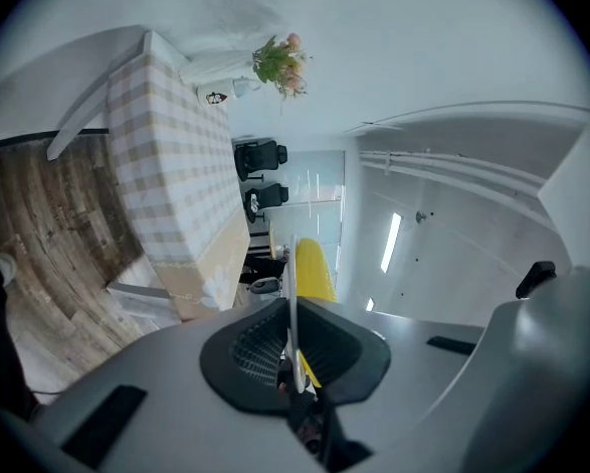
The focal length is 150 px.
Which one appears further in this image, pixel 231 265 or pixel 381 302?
pixel 381 302

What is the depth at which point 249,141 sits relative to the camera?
7.647ft

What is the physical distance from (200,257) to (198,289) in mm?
113

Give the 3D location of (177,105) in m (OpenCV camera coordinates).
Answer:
(-0.306, -0.340, 0.246)

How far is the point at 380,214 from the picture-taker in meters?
3.367

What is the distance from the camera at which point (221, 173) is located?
581 millimetres

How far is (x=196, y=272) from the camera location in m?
0.380

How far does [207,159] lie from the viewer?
1.483 ft

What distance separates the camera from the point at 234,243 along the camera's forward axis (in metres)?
0.702

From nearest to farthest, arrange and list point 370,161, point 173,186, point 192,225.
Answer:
point 173,186, point 192,225, point 370,161

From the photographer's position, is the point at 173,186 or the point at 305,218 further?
the point at 305,218

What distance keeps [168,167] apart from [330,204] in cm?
331.2

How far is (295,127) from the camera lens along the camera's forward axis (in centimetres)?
166.9

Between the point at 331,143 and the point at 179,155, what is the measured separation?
9.963ft

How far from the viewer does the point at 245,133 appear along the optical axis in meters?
1.666

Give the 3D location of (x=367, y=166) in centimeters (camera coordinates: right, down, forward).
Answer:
(159.1, -149.8, 293.8)

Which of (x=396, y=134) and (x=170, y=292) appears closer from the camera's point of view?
(x=170, y=292)

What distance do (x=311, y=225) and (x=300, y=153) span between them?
5.310 feet

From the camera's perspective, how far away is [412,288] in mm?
2982

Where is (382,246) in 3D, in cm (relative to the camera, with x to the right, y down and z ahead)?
(218.7, 26.0, 353.5)

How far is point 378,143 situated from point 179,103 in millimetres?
3665

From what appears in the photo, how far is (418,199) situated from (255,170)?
3.055 metres

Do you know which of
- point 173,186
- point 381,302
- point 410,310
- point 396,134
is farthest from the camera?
point 381,302
